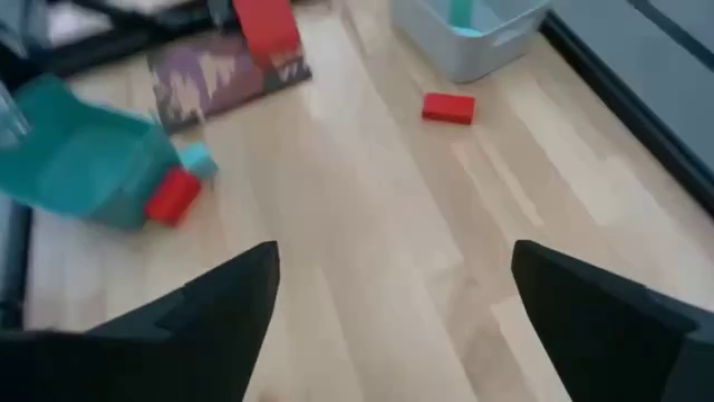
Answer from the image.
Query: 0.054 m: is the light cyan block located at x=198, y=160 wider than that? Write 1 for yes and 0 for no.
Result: 0
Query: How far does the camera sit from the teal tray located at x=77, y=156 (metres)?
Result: about 0.473 m
